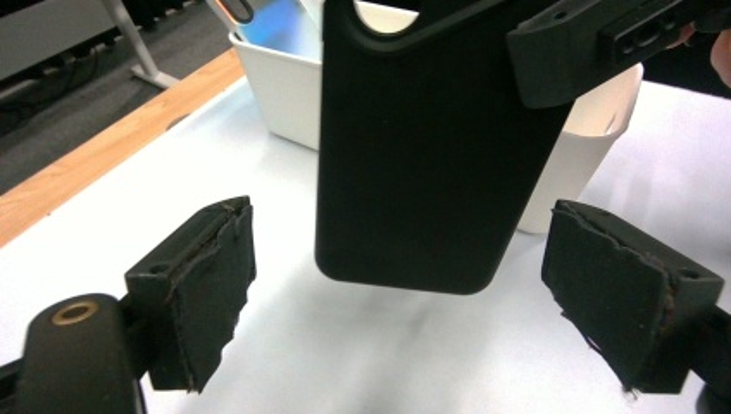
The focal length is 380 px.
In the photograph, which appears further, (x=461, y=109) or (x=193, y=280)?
(x=461, y=109)

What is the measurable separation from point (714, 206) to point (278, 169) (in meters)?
0.335

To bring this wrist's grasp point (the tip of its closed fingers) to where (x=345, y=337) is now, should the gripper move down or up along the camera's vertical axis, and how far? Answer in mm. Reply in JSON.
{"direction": "down", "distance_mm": 71}

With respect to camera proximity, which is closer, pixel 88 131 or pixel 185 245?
pixel 185 245

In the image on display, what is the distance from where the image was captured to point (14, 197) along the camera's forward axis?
1.156 ft

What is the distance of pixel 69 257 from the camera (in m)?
0.278

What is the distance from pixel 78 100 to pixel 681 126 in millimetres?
2000

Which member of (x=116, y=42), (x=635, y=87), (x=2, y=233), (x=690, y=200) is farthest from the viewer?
(x=116, y=42)

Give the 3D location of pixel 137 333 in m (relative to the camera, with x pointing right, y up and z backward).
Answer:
(-0.038, -0.021, -0.063)

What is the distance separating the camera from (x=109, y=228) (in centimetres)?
29.4

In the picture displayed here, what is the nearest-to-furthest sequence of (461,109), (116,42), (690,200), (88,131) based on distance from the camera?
1. (461,109)
2. (690,200)
3. (88,131)
4. (116,42)

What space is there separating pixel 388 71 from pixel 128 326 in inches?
3.48

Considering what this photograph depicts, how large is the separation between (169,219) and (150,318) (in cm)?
25.9

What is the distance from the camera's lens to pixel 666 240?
25.5 cm

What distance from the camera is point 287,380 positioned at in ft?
0.699

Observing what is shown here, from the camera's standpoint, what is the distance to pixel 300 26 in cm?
33.7

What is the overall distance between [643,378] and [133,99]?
1896 millimetres

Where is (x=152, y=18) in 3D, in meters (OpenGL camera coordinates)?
(-1.139, 1.013, -1.986)

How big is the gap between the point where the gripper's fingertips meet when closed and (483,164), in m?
0.038

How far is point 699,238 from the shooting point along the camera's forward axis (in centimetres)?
25.4

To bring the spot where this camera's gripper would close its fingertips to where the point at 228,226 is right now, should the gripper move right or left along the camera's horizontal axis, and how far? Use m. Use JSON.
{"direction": "left", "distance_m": 0.041}

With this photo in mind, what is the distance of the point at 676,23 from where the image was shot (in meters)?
0.090

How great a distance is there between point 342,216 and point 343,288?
11.8 cm

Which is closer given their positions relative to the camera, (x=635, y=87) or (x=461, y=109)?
(x=461, y=109)

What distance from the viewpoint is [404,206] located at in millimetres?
137

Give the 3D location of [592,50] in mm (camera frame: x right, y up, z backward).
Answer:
(56, 39, -93)

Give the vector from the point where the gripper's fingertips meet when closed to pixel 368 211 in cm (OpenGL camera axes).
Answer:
(-0.9, 0.6, -2.6)
